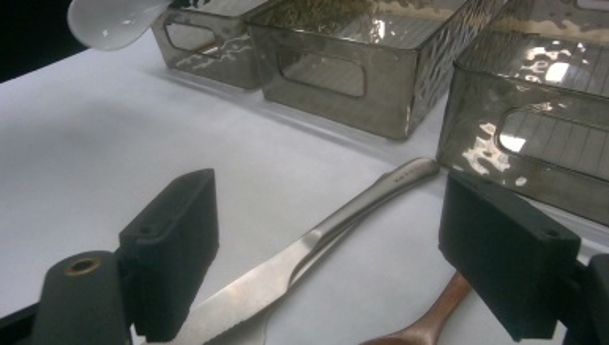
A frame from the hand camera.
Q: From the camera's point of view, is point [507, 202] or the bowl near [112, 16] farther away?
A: the bowl near [112, 16]
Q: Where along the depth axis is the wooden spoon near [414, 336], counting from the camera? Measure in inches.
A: 6.1 inches
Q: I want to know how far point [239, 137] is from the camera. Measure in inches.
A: 11.8 inches
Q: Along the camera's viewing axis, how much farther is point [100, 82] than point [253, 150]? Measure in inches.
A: 4.8 inches
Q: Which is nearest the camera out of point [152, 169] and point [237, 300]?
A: point [237, 300]
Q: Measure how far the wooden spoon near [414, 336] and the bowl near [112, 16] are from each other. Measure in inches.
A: 10.8 inches
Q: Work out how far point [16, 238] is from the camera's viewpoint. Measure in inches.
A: 9.4 inches
